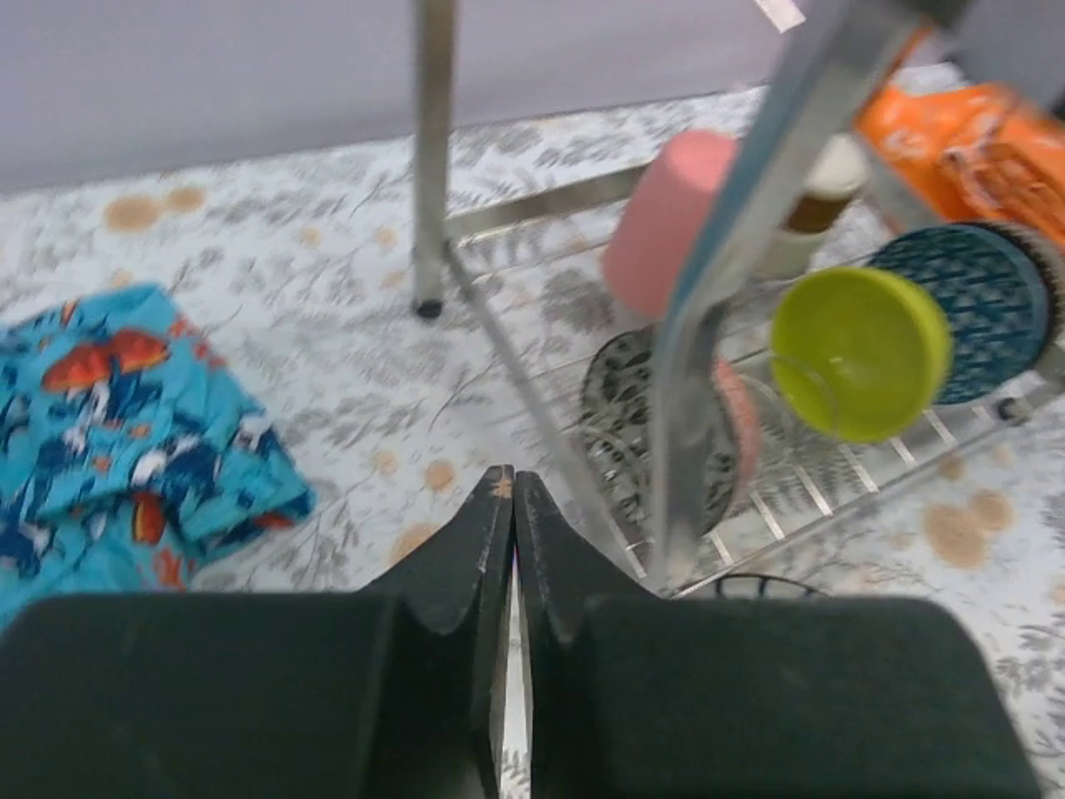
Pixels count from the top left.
[request] Planning a pinch grasp: is the lime bowl at 859,340 narrower than the 160mm finger gap?
[reply] Yep
[request] What depth would a depth sensor at the camera report for the patterned bowl at 989,290? Measure in mm.
[reply] 392mm
[request] Depth estimate for the chrome rack post at 841,54, please. Measure in mm.
[reply] 122mm
